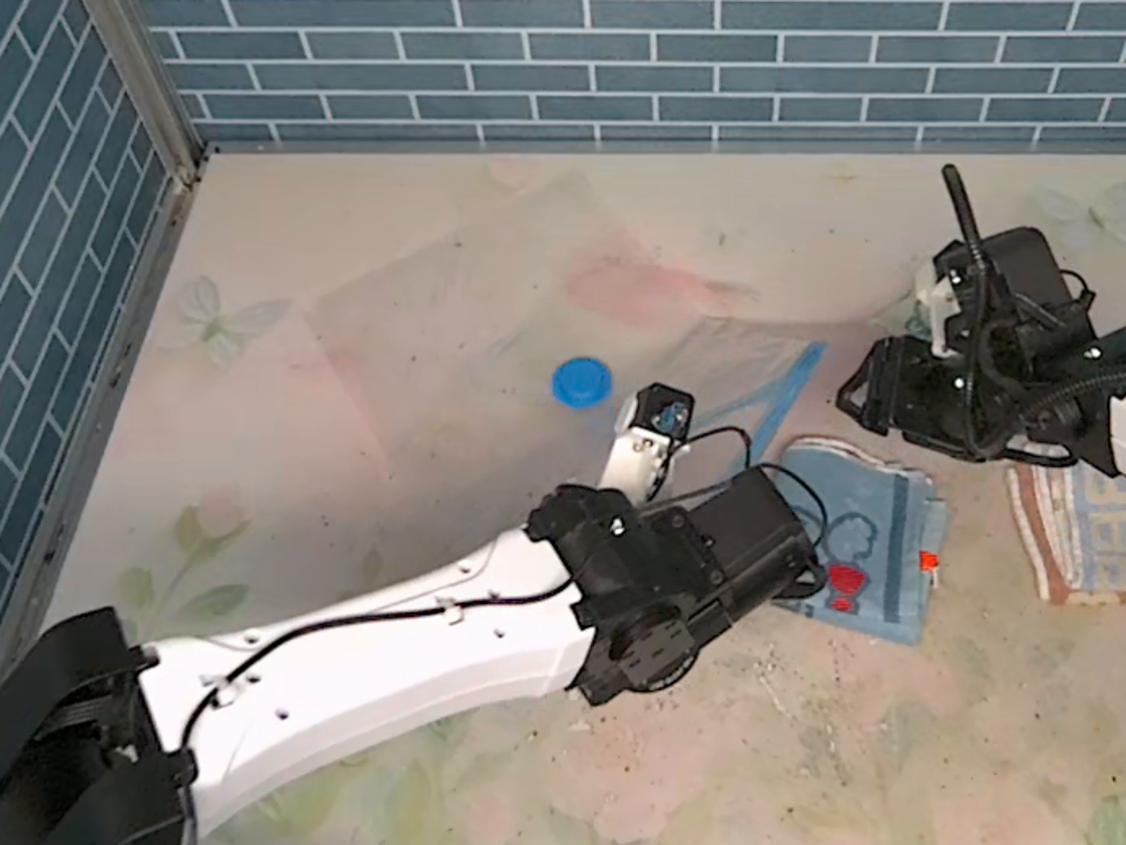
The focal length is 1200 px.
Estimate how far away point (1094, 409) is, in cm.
64.3
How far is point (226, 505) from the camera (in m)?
0.973
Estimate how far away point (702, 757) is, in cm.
85.1
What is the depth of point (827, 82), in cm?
121.0
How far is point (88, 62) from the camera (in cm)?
110.2
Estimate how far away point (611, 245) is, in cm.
115.8
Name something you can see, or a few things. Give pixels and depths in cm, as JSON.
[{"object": "clear vacuum bag blue zip", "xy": [492, 375], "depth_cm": 106.7}, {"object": "blue cartoon folded towel", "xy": [879, 528], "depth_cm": 94.6}]
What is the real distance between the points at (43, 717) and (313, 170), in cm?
85.4
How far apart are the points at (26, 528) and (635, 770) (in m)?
0.560
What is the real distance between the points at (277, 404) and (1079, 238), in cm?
76.4
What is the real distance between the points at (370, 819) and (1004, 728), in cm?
45.3
